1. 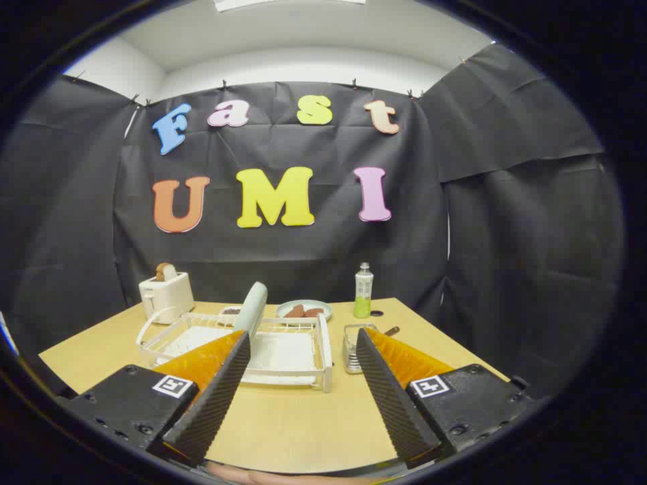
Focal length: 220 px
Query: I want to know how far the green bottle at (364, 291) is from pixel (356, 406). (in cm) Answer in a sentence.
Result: The estimated distance from pixel (356, 406) to the green bottle at (364, 291) is 45.0 cm.
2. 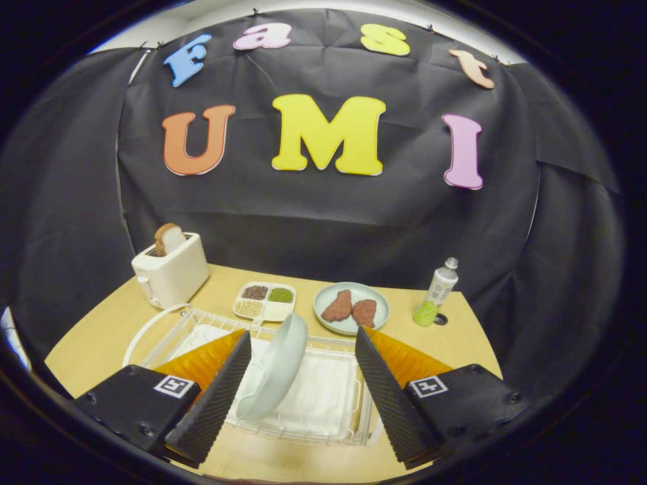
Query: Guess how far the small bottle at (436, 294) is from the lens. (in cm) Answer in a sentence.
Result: The depth of the small bottle at (436, 294) is 44.5 cm.
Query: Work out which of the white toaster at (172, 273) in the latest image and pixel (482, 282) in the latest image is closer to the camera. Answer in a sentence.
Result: For the white toaster at (172, 273) in the latest image versus pixel (482, 282) in the latest image, closer to the camera is the white toaster at (172, 273) in the latest image.
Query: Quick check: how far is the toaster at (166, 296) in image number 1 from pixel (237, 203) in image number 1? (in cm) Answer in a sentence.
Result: Measured point to point, the toaster at (166, 296) in image number 1 and pixel (237, 203) in image number 1 are 53.9 cm apart.
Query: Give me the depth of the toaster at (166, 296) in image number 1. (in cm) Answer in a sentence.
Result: Along the camera's viewing axis, the toaster at (166, 296) in image number 1 is 53.8 cm out.
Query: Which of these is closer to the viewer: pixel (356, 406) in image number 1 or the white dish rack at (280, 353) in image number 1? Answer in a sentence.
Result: Weighing pixel (356, 406) in image number 1 against the white dish rack at (280, 353) in image number 1 for camera distance, the nearer is pixel (356, 406) in image number 1.
